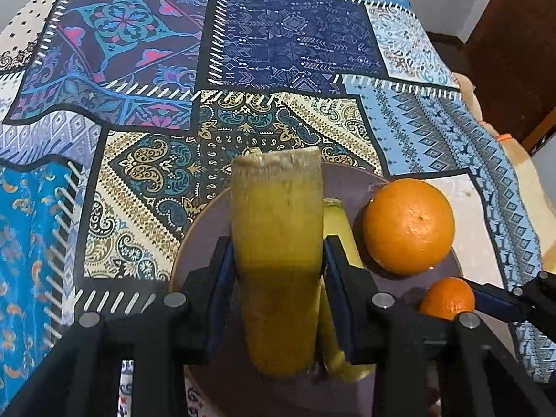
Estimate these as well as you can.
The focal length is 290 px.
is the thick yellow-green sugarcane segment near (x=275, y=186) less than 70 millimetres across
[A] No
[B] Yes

B

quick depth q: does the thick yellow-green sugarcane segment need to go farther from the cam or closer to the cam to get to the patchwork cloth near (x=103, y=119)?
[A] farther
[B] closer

A

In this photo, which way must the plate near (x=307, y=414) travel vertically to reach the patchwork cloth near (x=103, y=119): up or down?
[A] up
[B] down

A

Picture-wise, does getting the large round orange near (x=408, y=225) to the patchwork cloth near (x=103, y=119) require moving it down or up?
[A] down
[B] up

B

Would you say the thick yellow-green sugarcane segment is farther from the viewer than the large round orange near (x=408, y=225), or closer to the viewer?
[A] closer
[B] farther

A

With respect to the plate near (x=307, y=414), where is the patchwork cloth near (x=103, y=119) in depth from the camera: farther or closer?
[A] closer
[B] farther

B

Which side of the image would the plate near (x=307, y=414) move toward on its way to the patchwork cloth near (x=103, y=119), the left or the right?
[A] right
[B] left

B

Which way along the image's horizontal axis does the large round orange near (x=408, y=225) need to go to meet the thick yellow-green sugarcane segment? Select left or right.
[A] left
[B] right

A

